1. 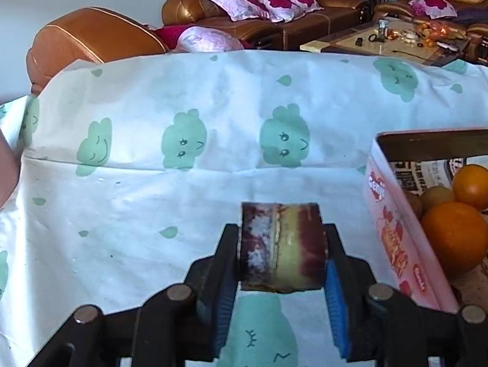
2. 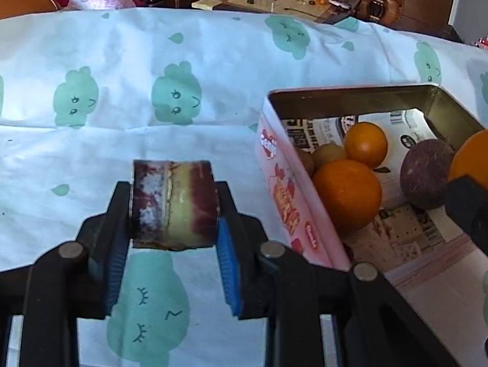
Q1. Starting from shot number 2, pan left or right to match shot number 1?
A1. left

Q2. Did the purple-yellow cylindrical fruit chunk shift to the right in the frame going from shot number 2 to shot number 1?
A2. yes

